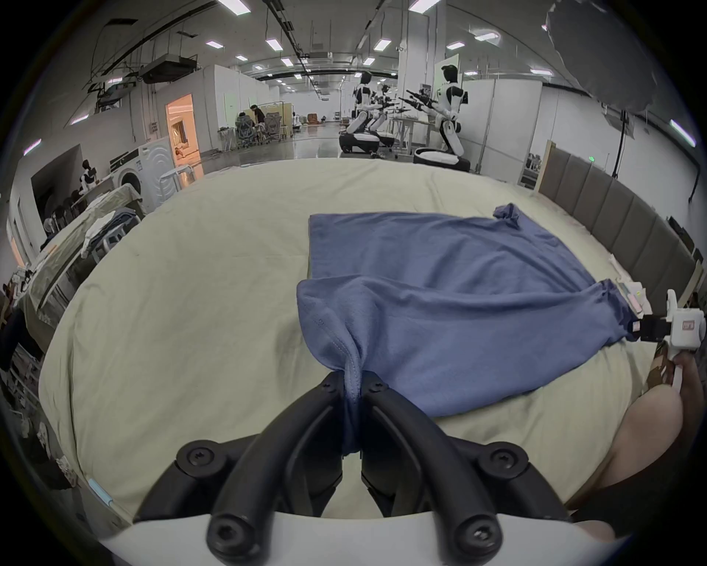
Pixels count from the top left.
What's the distance from my viewpoint to point (x=230, y=321)? Round it. Approx. 8 inches
Does point (x=232, y=241) or point (x=373, y=261) sit farther from the camera? Point (x=232, y=241)
Figure out whether point (x=493, y=133) or point (x=347, y=268) is nearer the camera. Point (x=347, y=268)
